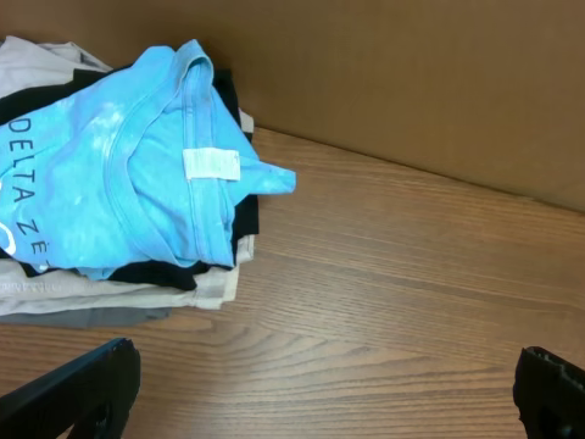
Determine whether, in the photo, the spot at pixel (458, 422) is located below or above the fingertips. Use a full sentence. In the photo, the spot at pixel (458, 422) is below the fingertips.
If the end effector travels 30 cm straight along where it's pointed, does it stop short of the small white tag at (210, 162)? no
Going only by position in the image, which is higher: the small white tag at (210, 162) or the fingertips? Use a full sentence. The small white tag at (210, 162) is higher in the image.
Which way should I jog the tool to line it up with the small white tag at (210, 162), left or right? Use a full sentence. To line up with the small white tag at (210, 162), the gripper must shift left.
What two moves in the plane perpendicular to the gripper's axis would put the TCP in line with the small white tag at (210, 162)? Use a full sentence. Aligning the claw with the small white tag at (210, 162) in the gripper's own frame takes 10.1 cm to the left and 3.1 cm down.
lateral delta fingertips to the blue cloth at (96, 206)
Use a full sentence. Centering the tool tip on the blue cloth at (96, 206) calls for a sideways translation of 17.7 cm to the left.
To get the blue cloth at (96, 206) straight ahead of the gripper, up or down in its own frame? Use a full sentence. To aim directly at the blue cloth at (96, 206), the end effector must shift, in its own frame, down.
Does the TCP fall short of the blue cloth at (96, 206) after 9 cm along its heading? yes
